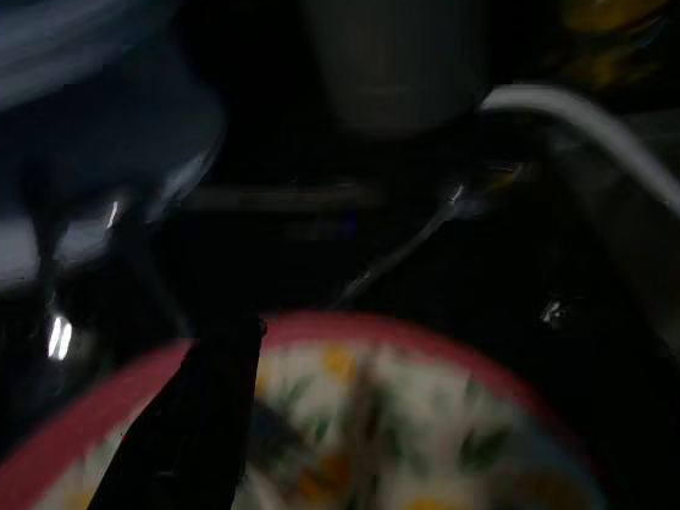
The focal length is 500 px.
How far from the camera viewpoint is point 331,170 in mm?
298

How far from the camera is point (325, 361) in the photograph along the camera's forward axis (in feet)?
0.591

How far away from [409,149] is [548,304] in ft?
0.442

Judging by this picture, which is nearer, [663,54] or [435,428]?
[435,428]

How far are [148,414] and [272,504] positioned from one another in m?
0.095

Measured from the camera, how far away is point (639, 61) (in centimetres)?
33.0

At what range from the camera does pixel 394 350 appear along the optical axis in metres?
0.176

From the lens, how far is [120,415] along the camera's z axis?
6.85 inches

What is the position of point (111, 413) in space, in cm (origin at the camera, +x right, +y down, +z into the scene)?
(-7.8, 5.4, 17.5)

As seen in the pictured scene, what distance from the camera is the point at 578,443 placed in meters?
0.148

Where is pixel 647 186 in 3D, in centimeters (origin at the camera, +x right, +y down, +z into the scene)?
(20.2, -4.5, 31.5)

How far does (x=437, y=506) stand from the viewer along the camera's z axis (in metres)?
0.147

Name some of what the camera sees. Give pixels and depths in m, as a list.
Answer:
- plate (430,456): 0.155 m

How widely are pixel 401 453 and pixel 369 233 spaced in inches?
4.85

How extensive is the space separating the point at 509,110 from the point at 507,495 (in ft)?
0.828

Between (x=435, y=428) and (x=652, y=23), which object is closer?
(x=435, y=428)

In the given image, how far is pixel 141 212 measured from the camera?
27.6cm

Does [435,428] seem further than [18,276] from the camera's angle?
No
